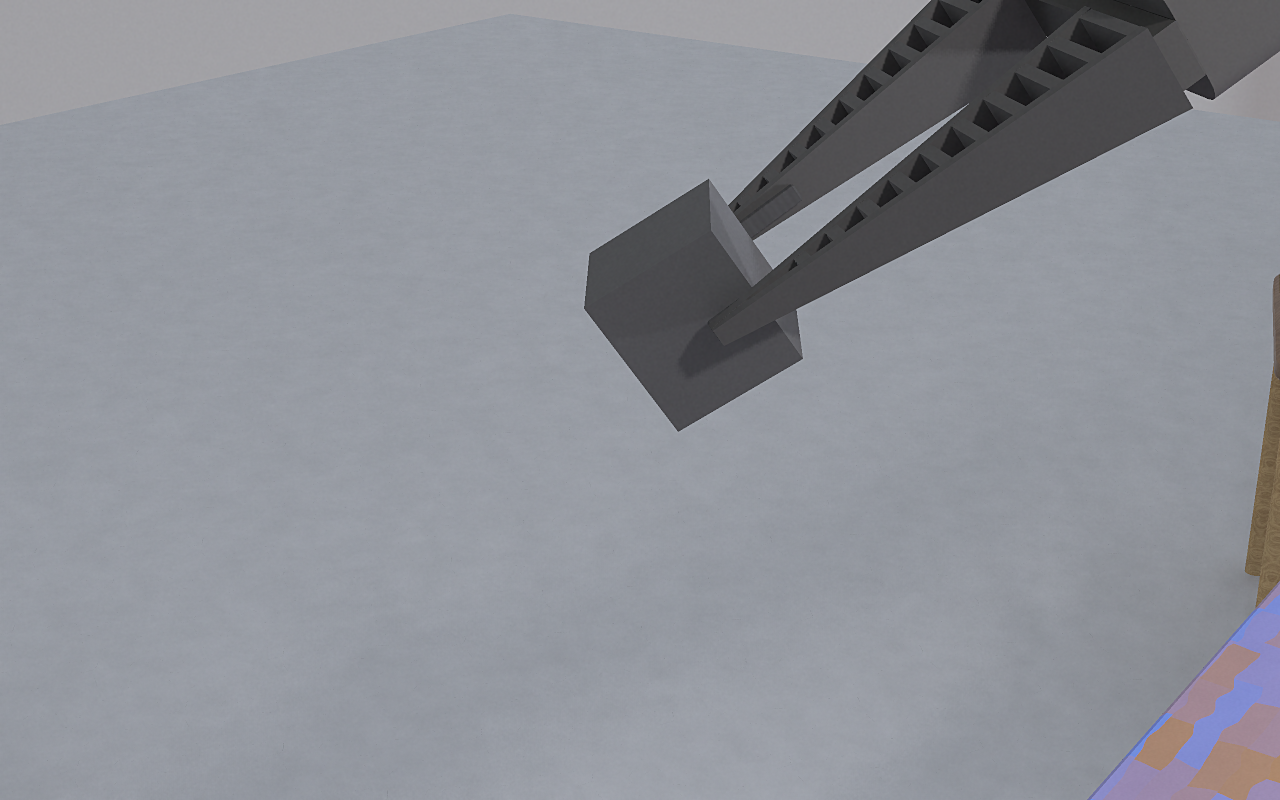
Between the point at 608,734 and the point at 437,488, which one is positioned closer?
the point at 608,734

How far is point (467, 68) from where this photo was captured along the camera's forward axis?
241.10 inches

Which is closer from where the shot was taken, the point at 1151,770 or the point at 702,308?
the point at 702,308

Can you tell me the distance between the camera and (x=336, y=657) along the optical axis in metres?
2.526

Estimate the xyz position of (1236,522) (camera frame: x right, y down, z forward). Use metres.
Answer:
(0.926, 0.190, 2.950)

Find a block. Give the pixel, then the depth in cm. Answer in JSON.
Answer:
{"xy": [676, 301], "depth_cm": 37.4}

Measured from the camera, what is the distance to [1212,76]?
1.139 ft

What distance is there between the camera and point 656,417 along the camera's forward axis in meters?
3.333

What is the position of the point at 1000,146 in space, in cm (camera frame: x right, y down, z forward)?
(6.6, -4.7, 34.9)

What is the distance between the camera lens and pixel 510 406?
132.88 inches

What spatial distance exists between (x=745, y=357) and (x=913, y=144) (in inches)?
194.86

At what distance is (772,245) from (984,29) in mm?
3930

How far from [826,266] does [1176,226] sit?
14.202ft

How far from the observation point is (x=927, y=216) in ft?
1.167

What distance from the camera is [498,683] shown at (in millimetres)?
2466

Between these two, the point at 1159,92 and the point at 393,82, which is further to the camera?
the point at 393,82

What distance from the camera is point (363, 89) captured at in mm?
5814

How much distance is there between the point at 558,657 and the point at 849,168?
2.168m
